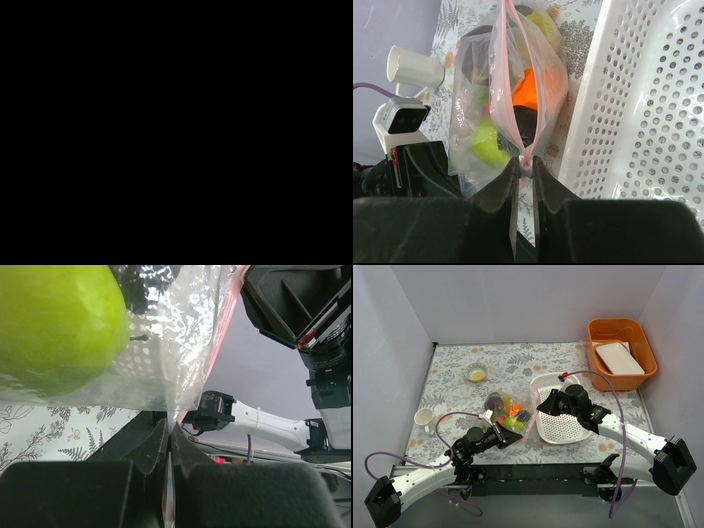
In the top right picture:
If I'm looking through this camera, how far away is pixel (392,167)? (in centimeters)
Around 25.2 cm.
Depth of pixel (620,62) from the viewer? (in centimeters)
Around 21.4 cm.
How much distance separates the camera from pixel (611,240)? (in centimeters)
Around 3.0 cm.
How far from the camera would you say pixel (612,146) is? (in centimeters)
Around 24.5 cm.
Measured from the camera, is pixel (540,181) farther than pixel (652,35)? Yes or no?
No.
